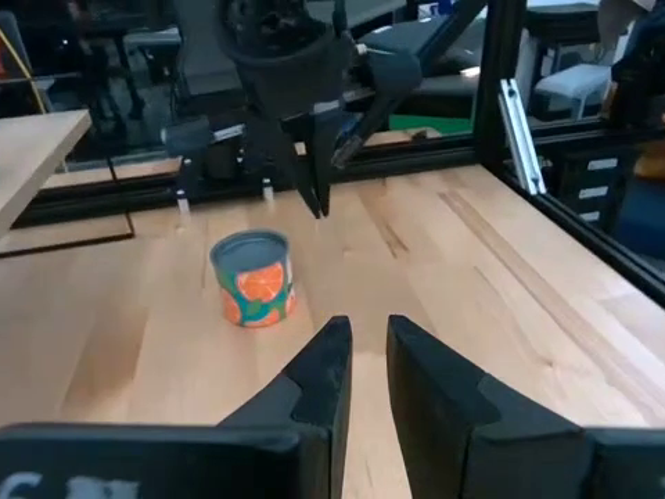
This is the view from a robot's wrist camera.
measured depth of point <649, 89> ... 62.0 centimetres
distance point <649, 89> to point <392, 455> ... 63.2 centimetres
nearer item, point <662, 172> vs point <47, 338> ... Point <47, 338>
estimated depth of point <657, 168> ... 114.9 centimetres
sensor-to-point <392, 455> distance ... 27.0 centimetres
